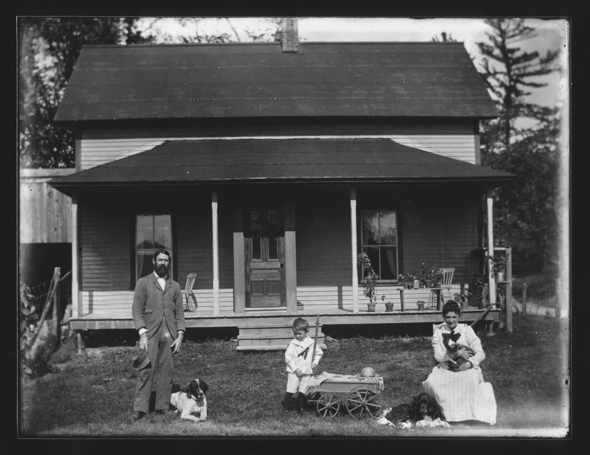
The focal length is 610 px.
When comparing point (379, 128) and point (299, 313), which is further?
point (379, 128)

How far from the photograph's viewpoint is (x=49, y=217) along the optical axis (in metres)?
15.4

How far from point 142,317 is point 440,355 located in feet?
11.6

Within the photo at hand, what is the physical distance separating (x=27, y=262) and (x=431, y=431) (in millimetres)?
7923

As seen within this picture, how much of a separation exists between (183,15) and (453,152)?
8994 mm

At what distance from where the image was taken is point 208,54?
15852mm

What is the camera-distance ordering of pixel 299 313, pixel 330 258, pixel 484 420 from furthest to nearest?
1. pixel 330 258
2. pixel 299 313
3. pixel 484 420

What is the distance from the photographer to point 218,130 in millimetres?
14336

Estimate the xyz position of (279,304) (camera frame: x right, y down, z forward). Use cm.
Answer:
(-34, 165, 1307)

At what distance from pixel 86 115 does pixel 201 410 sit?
9090 mm

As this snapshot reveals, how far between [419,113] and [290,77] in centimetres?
339

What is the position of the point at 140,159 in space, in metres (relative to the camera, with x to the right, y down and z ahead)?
(-3.35, -1.48, 13.30)

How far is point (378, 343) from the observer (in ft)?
38.9

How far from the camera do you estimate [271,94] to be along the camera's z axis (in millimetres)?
14773

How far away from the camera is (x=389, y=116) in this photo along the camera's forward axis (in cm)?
1423

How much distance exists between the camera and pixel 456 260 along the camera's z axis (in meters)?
13.9

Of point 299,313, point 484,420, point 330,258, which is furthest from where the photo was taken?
point 330,258

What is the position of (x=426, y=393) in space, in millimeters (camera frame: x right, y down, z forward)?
(1494, 1880, 6949)

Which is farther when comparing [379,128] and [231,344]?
[379,128]

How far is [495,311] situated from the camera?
12289 millimetres

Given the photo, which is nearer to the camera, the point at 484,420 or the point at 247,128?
the point at 484,420

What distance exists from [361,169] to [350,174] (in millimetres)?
411

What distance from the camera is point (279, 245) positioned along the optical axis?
13008mm
